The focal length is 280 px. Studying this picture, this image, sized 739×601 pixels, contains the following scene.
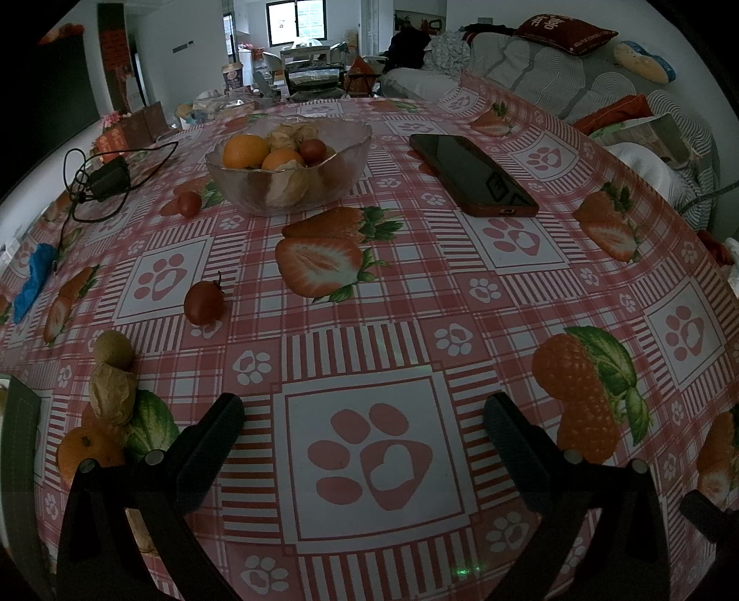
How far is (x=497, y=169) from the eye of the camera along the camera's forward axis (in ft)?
0.733

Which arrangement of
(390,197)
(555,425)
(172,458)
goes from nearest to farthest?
1. (172,458)
2. (555,425)
3. (390,197)

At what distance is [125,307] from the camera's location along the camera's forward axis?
0.144 meters

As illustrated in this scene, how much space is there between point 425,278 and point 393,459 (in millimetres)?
96

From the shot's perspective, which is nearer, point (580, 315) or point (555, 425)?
point (555, 425)

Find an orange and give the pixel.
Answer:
[87,451]

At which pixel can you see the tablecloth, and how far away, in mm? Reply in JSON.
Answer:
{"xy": [415, 296], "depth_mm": 146}

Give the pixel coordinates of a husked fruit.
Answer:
(112, 395)

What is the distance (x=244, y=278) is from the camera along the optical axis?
0.511 ft

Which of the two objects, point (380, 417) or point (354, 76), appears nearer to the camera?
point (380, 417)

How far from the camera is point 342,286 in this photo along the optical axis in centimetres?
15.0

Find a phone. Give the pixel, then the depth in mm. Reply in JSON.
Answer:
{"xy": [473, 173], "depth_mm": 216}

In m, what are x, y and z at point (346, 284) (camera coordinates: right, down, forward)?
(-0.009, -0.017, 0.151)

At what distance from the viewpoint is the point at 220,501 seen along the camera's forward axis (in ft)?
0.282

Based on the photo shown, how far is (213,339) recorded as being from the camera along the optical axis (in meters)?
0.131

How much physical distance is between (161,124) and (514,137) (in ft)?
9.630

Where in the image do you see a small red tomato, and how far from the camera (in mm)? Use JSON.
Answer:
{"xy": [313, 148], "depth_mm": 186}

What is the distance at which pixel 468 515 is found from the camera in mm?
84

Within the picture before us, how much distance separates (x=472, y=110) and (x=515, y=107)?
99mm

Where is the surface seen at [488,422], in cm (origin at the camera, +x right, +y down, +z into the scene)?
(5.0, 4.2, 9.9)

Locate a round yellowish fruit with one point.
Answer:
(114, 348)

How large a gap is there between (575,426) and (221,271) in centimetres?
21.5

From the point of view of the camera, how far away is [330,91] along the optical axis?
583 millimetres
